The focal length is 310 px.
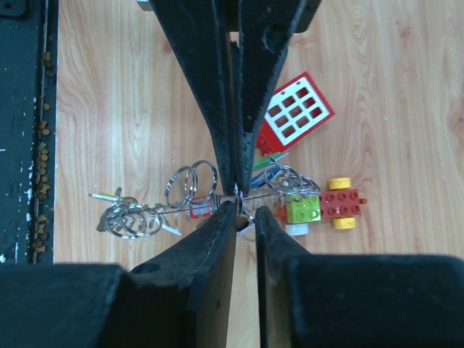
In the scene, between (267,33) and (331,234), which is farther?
(331,234)

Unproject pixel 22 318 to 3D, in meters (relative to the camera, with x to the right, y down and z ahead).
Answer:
(-0.020, 0.014, 0.032)

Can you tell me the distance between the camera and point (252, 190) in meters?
0.185

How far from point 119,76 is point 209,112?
28.4cm

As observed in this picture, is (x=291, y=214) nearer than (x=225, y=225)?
No

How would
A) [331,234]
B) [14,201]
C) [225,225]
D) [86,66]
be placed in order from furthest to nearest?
[331,234], [86,66], [14,201], [225,225]

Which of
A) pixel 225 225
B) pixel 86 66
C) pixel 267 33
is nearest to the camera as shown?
pixel 267 33

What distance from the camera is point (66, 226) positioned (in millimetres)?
330

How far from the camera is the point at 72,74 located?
1.149 ft

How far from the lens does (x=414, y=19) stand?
18.08 inches

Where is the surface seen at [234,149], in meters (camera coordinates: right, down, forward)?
(0.002, -0.010, 0.132)

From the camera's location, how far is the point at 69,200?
334 millimetres

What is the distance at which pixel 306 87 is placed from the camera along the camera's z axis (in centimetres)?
36.8

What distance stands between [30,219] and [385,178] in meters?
0.421

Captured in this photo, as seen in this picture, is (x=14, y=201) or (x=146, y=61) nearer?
(x=14, y=201)

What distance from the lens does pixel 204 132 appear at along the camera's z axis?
0.371 meters

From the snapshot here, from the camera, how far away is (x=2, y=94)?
0.333 metres

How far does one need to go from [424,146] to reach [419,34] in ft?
0.585

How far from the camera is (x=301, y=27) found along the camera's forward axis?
0.139 metres

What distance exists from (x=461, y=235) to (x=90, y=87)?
0.527 meters

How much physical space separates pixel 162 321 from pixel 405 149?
458mm

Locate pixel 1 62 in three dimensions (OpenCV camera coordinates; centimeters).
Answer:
(-23.3, -11.4, 33.6)
